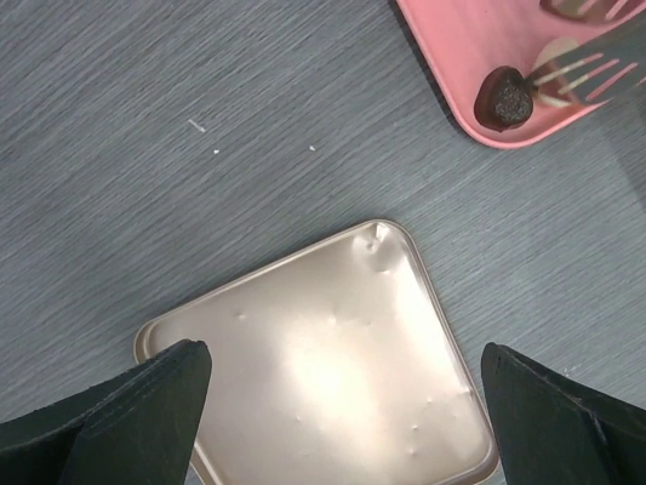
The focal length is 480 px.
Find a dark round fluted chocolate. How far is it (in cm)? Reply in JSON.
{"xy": [503, 103], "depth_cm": 25.0}
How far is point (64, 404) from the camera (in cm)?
9.3
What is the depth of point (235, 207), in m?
0.281
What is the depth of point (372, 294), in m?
0.291
